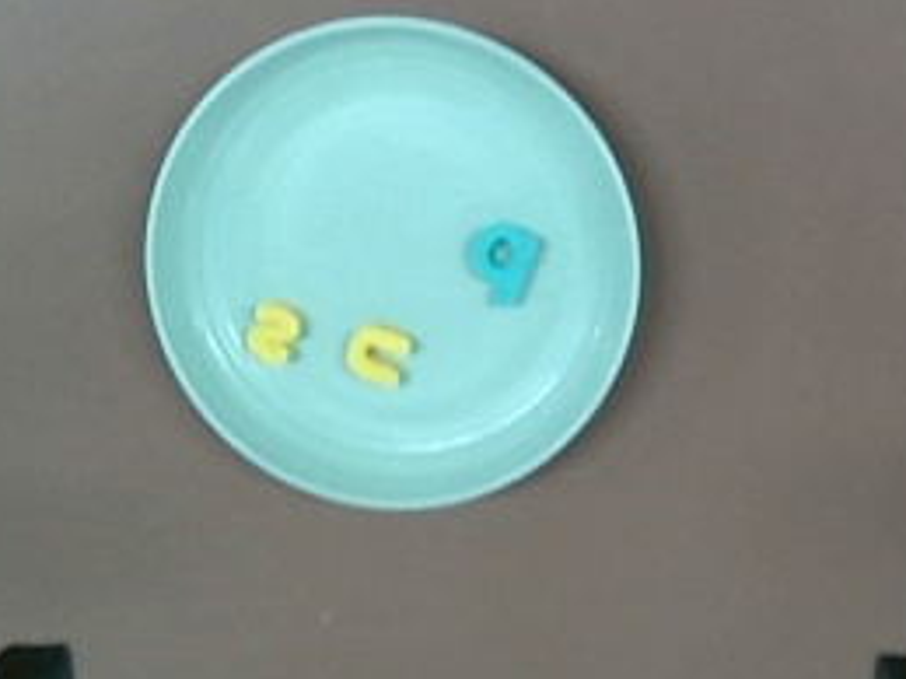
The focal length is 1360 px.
How wide is the blue plate from the gripper's point of view?
approx. 20 cm
how far away is the blue plate from the camera in this shot
approx. 55 cm
